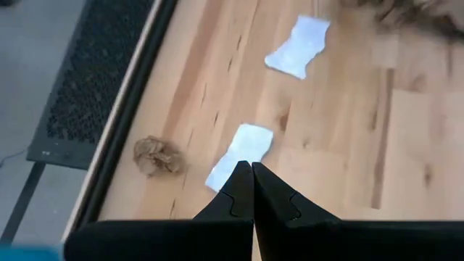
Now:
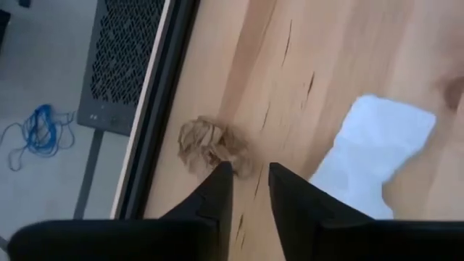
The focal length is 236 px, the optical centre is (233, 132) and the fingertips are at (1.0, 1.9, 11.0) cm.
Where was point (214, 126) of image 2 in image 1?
[158, 141]
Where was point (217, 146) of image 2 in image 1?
[159, 153]
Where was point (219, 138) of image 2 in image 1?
[160, 148]
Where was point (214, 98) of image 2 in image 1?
[159, 125]
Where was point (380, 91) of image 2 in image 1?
[251, 121]
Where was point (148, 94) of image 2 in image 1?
[115, 121]
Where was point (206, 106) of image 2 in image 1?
[153, 131]
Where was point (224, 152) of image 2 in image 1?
[164, 157]
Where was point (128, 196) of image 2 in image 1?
[90, 196]
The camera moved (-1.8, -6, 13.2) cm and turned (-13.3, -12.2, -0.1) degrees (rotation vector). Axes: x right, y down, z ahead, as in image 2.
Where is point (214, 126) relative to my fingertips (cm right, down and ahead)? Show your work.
Match in image 1: (158, 141)
Lens distortion: small
With the camera's turn undone = (158, 141) rotated by (13.3, 12.2, 0.1) degrees = (210, 86)
Disparity in y = 86 − 126 = -40 px
Pixels from centre = 86 − 132 = -46 px
Depth = (focal length × move down − pixels from centre × move ahead) ÷ disparity = (236 × (-6) − (-46) × 13.2) ÷ (-40) = (-1416 − (-607.2)) ÷ (-40) = -808.8 ÷ (-40) = 20.2 cm
Right of the camera = (x − centre x) × depth ÷ focal length = (214 − 233) × 20.2 ÷ 236 = -1.6 cm
Down from the camera = (y − centre y) × depth ÷ focal length = (126 − 132) × 20.2 ÷ 236 = -0.5 cm
From the fingertips = (right, down, depth) − fingertips = (-1.6, -0.5, 20.2) − (1.0, 1.9, 11.0) = (-2.6, -2.4, 9.2) cm
Between the fingers? no
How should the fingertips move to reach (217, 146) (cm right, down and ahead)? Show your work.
Match in image 1: (159, 153)
Lens distortion: small
With the camera's turn undone = (159, 153) rotated by (13.3, 12.2, 0.1) degrees = (211, 98)
Disparity in y = 98 − 146 = -48 px
Pixels from centre = 98 − 132 = -34 px
Depth = (focal length × move down − pixels from centre × move ahead) ÷ disparity = (236 × (-6) − (-34) × 13.2) ÷ (-48) = (-1416 − (-448.8)) ÷ (-48) = -967.2 ÷ (-48) = 20.2 cm
Right of the camera = (x − centre x) × depth ÷ focal length = (217 − 233) × 20.2 ÷ 236 = -1.4 cm
Down from the camera = (y − centre y) × depth ÷ focal length = (146 − 132) × 20.2 ÷ 236 = 1.2 cm
From the fingertips = (right, down, depth) − fingertips = (-1.4, 1.2, 20.2) − (1.0, 1.9, 11.0) = (-2.4, -0.7, 9.2) cm
Between the fingers? no
